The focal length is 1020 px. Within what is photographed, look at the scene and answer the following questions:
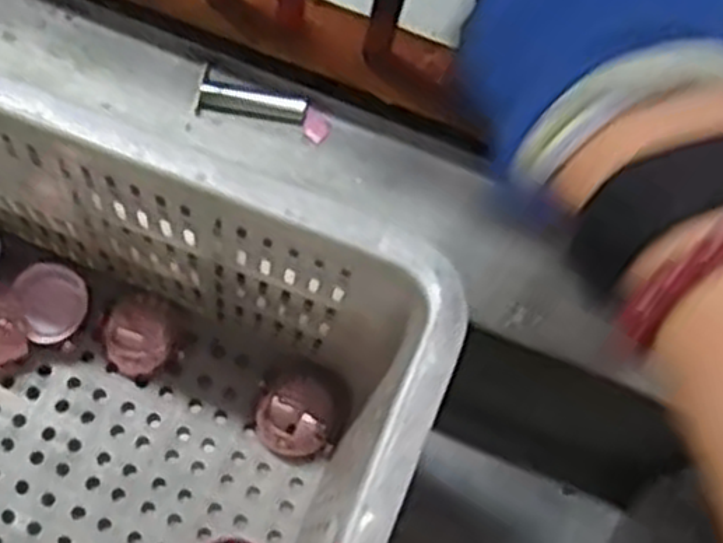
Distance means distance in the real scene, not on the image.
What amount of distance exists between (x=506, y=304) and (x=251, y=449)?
23.1 centimetres

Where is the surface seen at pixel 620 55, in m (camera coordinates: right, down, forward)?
(0.072, -0.062, 0.303)

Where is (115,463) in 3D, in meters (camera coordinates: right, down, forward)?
(-0.176, 0.136, 0.705)

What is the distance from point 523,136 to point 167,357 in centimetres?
47.0

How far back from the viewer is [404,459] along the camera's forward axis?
447mm

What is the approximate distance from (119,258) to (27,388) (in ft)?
0.424

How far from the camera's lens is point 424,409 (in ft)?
1.484

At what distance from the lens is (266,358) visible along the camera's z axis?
29.17 inches

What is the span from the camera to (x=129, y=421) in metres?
0.715

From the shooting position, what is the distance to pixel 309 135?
612 mm

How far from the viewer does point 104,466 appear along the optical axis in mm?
702

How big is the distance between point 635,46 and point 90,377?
517 mm

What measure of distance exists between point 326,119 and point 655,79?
12.99 inches

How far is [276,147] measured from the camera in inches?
24.10

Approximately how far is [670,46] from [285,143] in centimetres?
33.9

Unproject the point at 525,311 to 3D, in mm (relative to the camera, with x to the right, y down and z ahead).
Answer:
(91, 23, 601)

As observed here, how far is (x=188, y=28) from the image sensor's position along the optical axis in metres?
0.617

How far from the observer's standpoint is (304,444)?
71.5 cm
